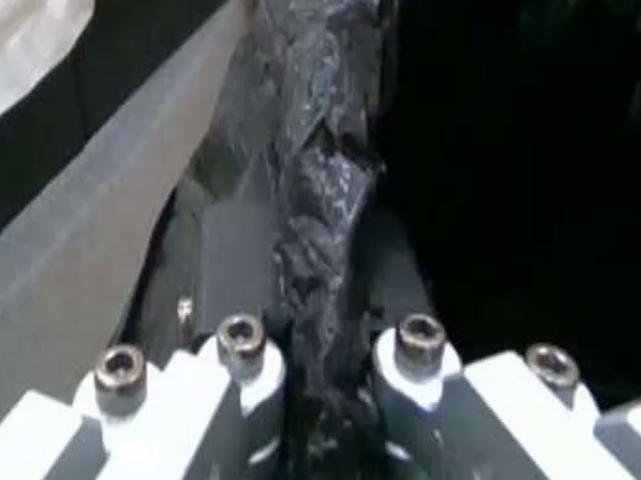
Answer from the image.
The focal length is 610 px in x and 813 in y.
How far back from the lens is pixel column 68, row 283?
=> That's 51.0 cm.
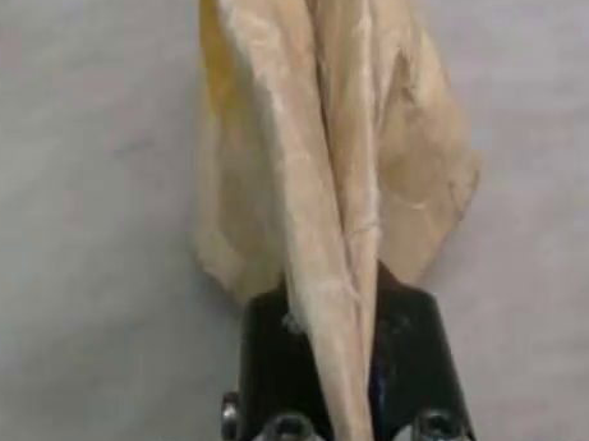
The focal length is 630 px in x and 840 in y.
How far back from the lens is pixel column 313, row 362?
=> That's 10.7 cm.
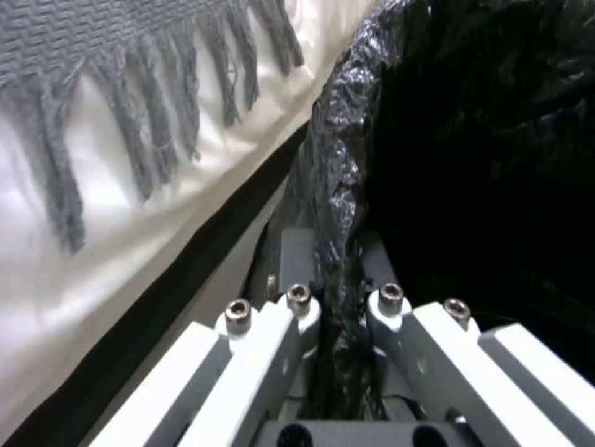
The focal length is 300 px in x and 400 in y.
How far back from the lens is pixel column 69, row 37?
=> That's 21.7 cm.
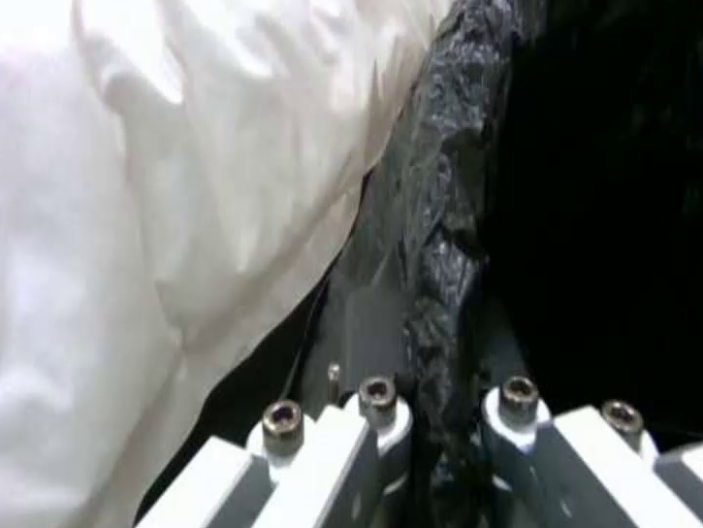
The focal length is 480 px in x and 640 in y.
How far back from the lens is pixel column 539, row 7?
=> That's 13.2 cm.
